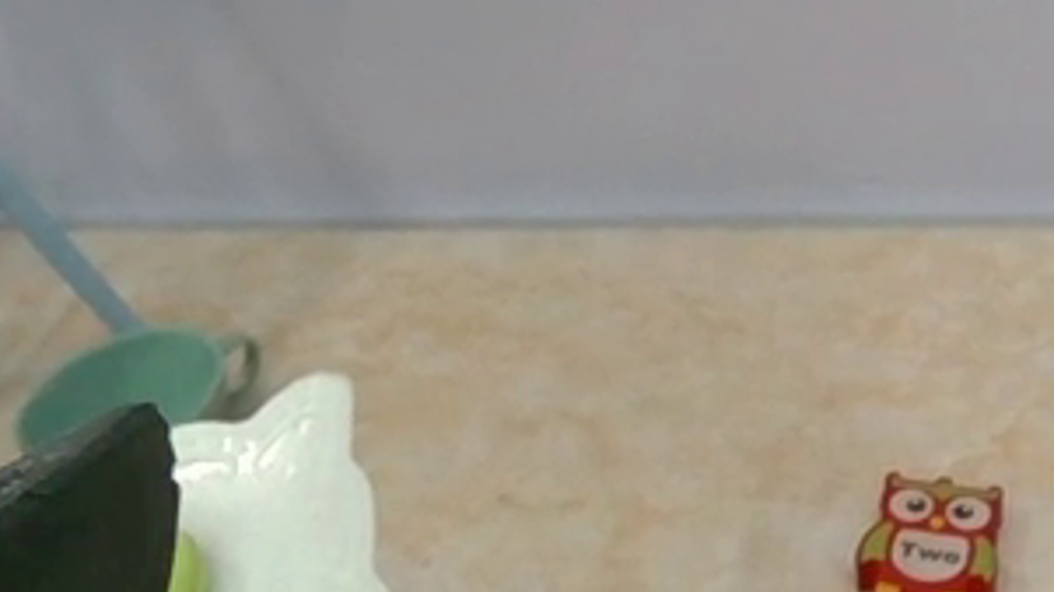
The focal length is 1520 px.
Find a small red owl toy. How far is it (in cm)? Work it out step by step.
Pixel: (929, 551)
Edges: (859, 552), (995, 562)
Apparent span = sqrt((995 - 859)^2 + (562 - 552)^2) = 136 px
Real span ≈ 5.3 cm
Depth = focal length * real span / apparent span = 1520 * 5.3 / 136 = 59.2 cm
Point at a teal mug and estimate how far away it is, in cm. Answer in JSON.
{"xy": [187, 369], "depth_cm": 69.5}
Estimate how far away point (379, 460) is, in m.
0.71
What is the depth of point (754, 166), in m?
0.84
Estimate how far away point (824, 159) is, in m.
0.83
